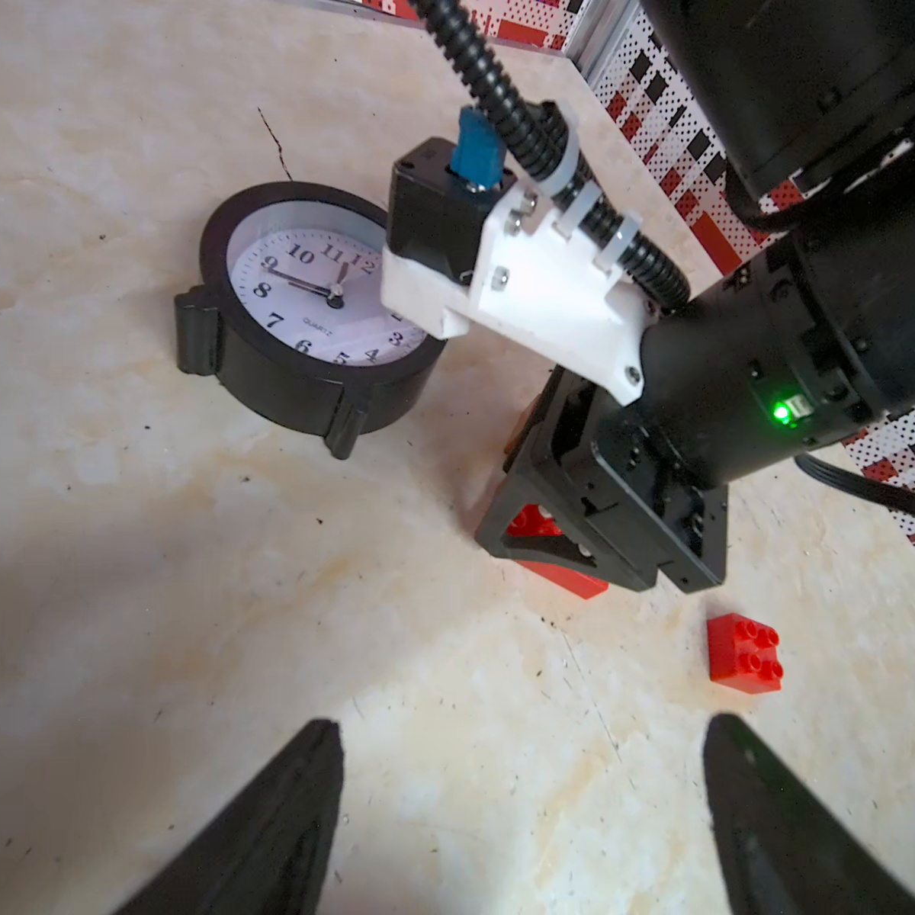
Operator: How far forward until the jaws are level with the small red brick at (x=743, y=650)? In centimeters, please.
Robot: 13.7
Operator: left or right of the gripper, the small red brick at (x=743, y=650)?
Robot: right
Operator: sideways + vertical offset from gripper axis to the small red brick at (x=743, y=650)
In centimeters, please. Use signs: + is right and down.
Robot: [11.8, 12.2]
